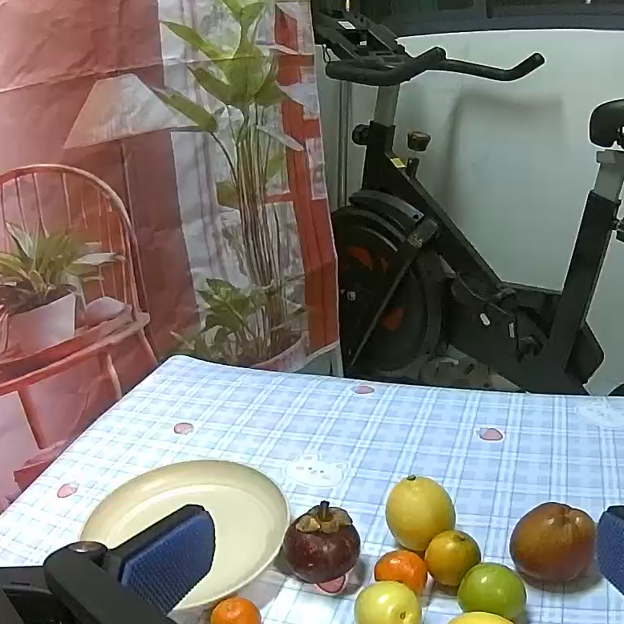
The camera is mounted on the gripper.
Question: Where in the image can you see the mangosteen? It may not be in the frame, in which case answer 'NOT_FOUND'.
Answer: [322, 544]

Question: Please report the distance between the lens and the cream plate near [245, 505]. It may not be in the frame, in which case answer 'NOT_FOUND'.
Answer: approx. 53.1cm

